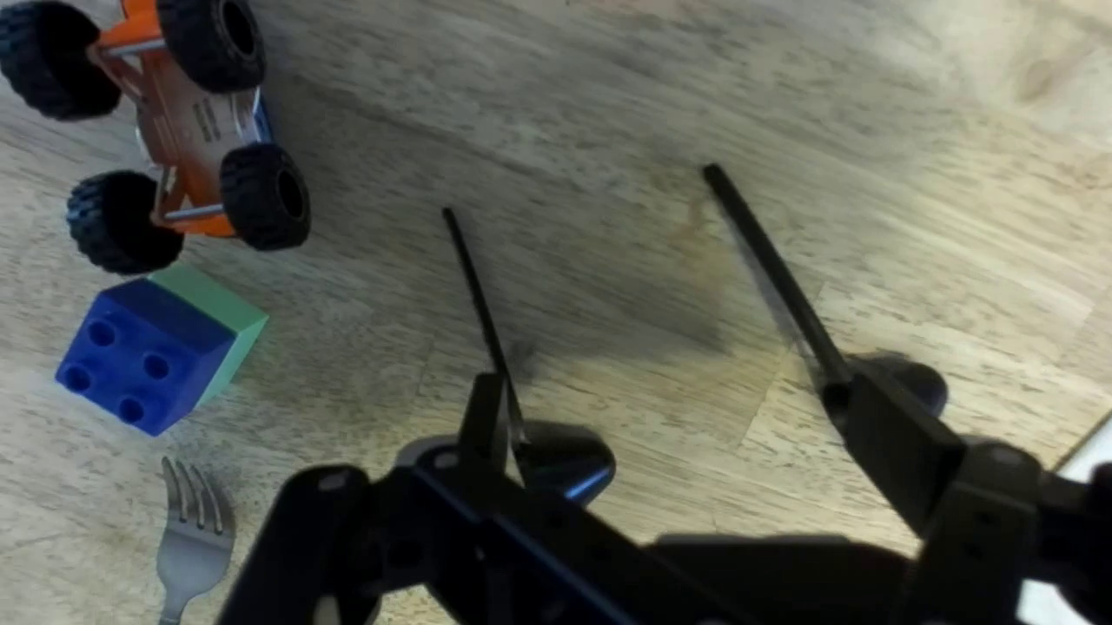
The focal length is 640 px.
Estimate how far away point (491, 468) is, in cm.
11.3
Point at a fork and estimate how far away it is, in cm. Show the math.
Pixel: (198, 536)
Endpoints: (162, 541), (233, 544)
Span in pixels = sqrt((233 - 162)^2 + (544 - 541)^2) = 71 px
True span ≈ 2.6 cm
Distance = focal length * true span / span in pixels = 640 * 2.6 / 71 = 23.4 cm
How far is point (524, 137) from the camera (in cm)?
18.9
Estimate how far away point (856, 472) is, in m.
0.217
